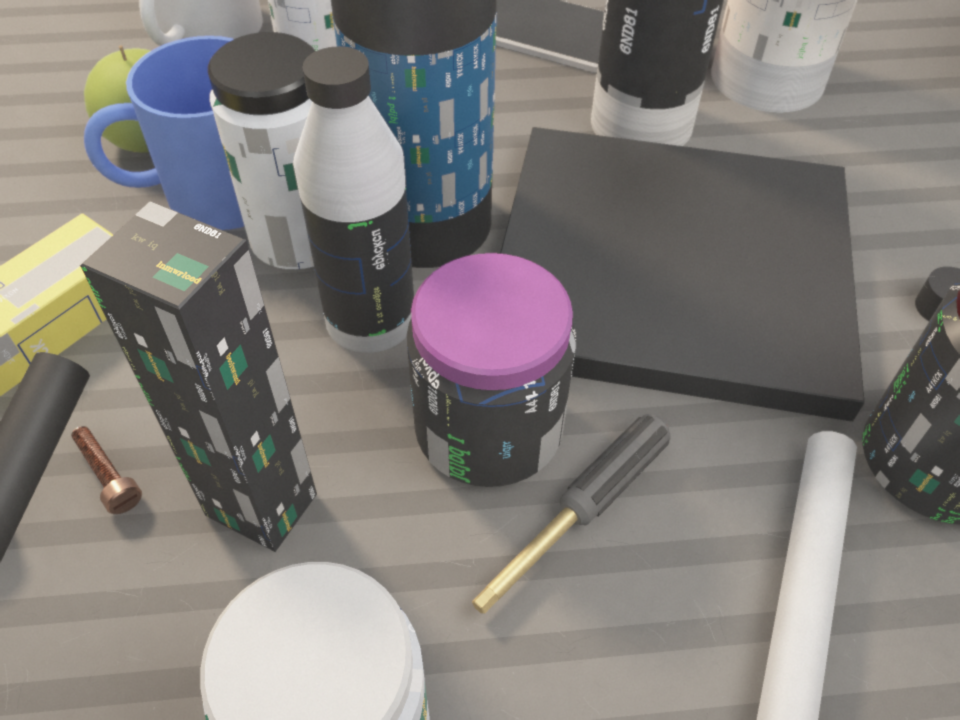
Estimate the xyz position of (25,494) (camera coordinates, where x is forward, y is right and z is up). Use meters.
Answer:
(0.327, -0.167, -0.050)

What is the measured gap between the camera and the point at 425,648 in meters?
0.420

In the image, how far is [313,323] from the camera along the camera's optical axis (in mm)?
543

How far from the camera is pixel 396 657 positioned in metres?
0.316

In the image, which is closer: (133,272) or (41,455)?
(133,272)

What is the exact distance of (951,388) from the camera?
40.1cm

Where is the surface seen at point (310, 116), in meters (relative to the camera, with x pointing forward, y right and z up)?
(0.422, -0.081, 0.116)

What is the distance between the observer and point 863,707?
405 millimetres

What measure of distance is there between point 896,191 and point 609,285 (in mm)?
240

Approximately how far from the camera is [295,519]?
1.496 ft

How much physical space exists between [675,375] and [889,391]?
11.0 cm

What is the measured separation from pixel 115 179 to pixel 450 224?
0.224 meters

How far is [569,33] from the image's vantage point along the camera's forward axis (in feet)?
2.372

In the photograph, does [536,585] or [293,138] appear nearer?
[536,585]

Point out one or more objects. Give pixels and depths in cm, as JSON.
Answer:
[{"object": "screwdriver", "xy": [587, 497], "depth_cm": 44.8}, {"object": "bolt", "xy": [114, 486], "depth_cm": 45.1}]

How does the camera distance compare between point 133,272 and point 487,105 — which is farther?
point 487,105

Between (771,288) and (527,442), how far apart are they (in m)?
0.198

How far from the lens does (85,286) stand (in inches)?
20.33
